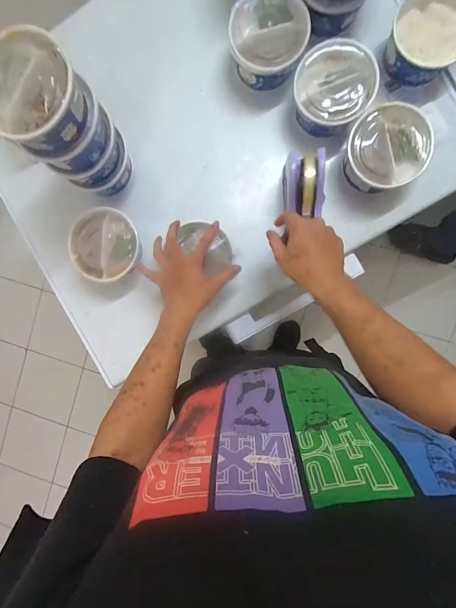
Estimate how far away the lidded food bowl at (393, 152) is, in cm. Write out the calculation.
Edges: (345, 147), (434, 147)
True size ≈ 14.8 cm
Size in the image = 434 - 345 = 89 px
Focal length ≈ 330 px
Distance from the camera = focal length × true size / size in the image = 330 × 14.8 / 89 = 54.9 cm
